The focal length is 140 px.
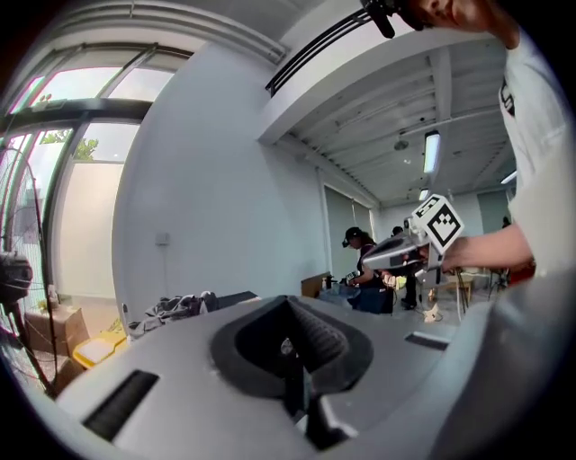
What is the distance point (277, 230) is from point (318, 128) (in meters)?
1.408

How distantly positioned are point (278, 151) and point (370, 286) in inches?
73.25

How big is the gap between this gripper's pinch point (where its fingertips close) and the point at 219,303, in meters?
0.743

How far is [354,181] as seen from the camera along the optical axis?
2.912m

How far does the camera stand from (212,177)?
999 millimetres

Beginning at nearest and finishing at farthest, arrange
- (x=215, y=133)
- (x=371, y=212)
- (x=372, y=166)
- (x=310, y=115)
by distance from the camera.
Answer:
1. (x=215, y=133)
2. (x=310, y=115)
3. (x=372, y=166)
4. (x=371, y=212)

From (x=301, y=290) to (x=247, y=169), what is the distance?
4.750ft

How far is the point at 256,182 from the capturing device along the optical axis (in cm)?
127.5

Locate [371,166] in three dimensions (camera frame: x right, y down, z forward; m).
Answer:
(1.701, -1.289, 2.353)

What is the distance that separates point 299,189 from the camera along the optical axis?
170.6 cm

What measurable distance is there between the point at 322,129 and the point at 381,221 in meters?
4.357

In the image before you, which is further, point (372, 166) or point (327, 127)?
point (372, 166)

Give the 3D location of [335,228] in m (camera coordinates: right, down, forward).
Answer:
(0.879, -0.024, 2.408)

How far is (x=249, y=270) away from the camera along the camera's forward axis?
44.44 inches

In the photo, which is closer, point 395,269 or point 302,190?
point 395,269

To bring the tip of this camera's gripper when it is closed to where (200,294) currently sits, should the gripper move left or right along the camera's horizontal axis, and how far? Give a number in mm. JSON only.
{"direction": "left", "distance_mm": 645}

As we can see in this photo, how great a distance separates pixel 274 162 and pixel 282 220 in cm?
69.3

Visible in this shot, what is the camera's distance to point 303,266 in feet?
5.214

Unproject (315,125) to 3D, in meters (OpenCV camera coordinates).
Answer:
(0.351, -1.310, 1.429)

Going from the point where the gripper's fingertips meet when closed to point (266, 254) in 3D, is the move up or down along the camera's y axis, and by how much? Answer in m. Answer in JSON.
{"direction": "down", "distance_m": 0.182}

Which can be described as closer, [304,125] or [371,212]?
[304,125]

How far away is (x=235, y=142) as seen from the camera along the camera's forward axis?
3.803ft

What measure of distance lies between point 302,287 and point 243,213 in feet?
3.502

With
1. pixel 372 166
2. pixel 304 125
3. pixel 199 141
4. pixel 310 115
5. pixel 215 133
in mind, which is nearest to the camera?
pixel 199 141

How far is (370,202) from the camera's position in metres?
3.925

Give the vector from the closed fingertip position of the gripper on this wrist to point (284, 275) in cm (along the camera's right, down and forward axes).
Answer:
(-3.4, 42.3, 126.6)

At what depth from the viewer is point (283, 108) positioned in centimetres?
102.0
